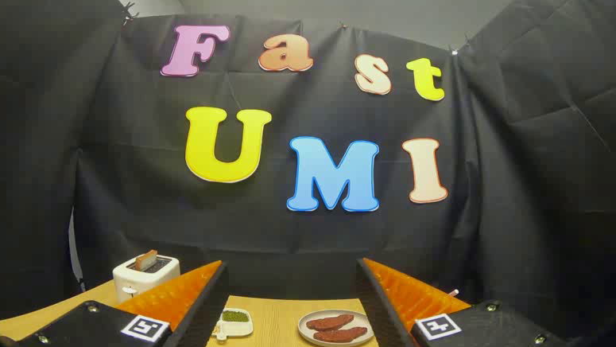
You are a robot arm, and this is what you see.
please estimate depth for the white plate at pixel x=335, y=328 56 centimetres
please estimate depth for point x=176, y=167 84 centimetres
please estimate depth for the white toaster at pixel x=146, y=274 49 centimetres
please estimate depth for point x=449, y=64 110 centimetres
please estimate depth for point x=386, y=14 175 centimetres
